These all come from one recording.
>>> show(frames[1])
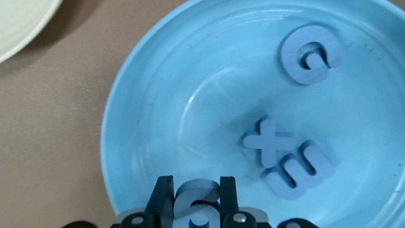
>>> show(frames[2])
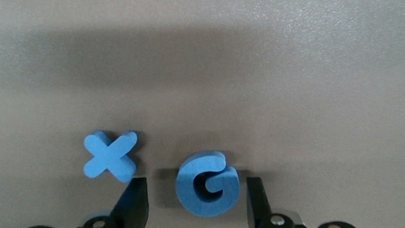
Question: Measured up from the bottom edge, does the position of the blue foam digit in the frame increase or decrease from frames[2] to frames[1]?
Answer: increase

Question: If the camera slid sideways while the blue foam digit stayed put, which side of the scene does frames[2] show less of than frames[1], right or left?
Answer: left

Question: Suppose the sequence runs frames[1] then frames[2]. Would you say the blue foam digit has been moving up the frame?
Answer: no

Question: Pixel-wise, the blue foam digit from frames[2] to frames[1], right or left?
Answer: right

